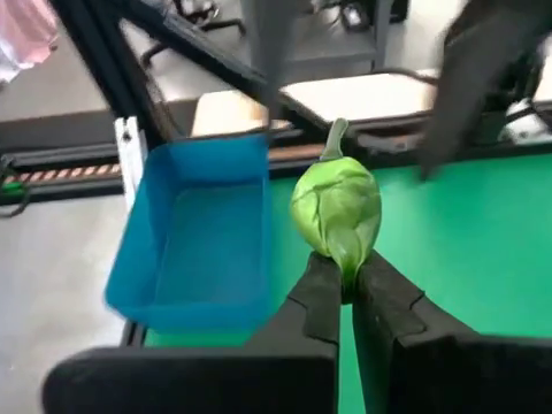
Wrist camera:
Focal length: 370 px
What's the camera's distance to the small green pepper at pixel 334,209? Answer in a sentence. It's about 97 millimeters away.
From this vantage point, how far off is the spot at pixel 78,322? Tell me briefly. 364 millimeters from the camera.
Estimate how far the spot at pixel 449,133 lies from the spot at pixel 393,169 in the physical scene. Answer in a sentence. I'd say 314 millimeters.
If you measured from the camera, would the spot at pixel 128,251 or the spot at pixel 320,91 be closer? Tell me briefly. Closer: the spot at pixel 128,251
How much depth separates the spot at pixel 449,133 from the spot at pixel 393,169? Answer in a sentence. The spot at pixel 393,169 is 303 millimeters farther back.
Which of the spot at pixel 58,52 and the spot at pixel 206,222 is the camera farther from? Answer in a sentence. The spot at pixel 58,52 lies farther out.
